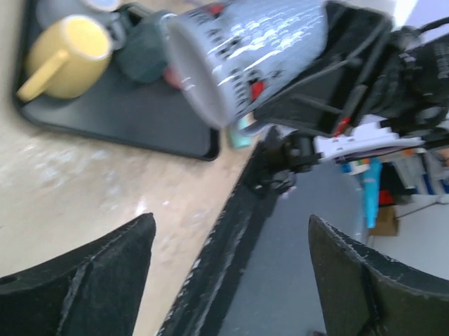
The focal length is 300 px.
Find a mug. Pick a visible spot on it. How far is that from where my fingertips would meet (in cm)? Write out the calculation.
Where the fingertips would meet: pixel (231, 220), depth ≈ 14.8 cm
Mug: pixel (70, 52), depth ≈ 34.6 cm
Ahead = object depth − fingertip depth = 34.6 − 14.8 = 19.8 cm
Right of the fingertips ≈ -19.7 cm
Down from the fingertips ≈ -16.1 cm
Total distance = √(ahead² + right² + down²) = √(19.8² + (-19.7)² + (-16.1)²) = 32.2 cm
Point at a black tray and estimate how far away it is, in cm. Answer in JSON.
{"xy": [130, 113], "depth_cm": 49.3}
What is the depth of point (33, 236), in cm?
36.9
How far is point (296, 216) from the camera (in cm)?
77.2
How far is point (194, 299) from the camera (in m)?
0.52
